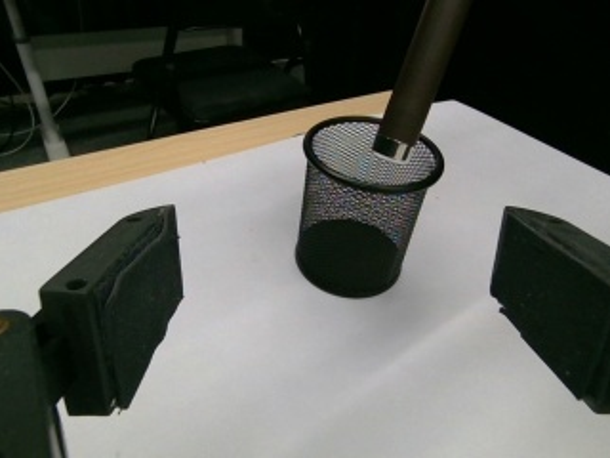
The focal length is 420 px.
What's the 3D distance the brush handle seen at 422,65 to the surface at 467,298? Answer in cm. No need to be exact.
19 cm

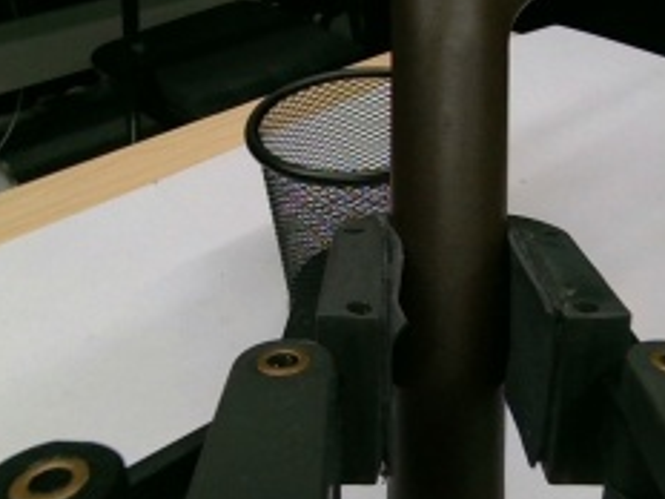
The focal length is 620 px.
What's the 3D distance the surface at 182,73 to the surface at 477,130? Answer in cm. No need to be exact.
109 cm

